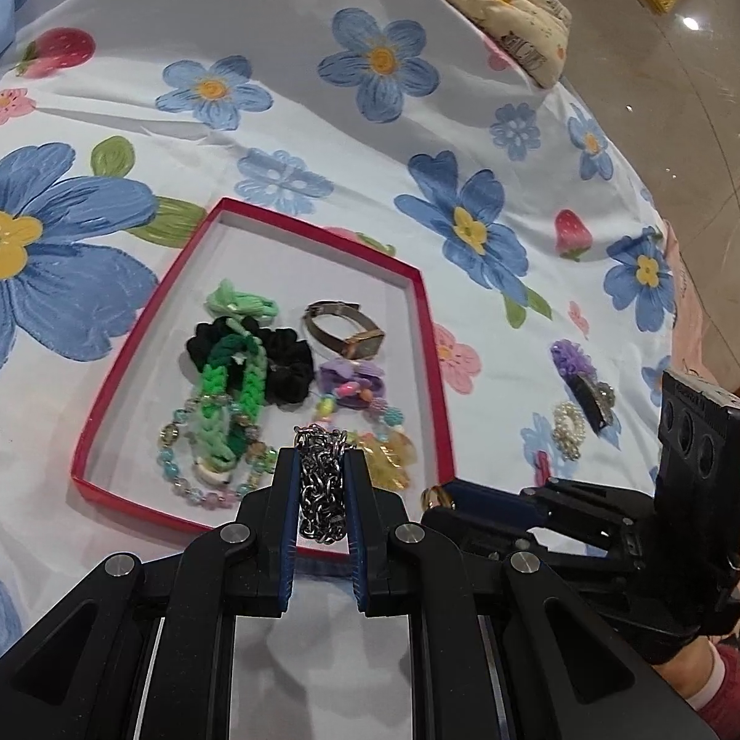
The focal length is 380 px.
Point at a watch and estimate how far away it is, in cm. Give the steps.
Pixel: (362, 344)
Edges: (308, 305), (379, 348)
Span in pixels = √((379 - 308)² + (348 - 305)²) = 83 px
Physical span ≈ 6.6 cm
Depth = focal length · physical span / span in pixels = 380 · 6.6 / 83 = 30.2 cm
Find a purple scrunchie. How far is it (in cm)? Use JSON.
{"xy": [335, 372], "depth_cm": 26.0}
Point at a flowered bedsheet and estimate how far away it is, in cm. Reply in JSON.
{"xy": [322, 91], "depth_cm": 40.9}
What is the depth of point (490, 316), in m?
0.430
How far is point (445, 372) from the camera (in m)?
0.333
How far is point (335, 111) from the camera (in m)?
0.431
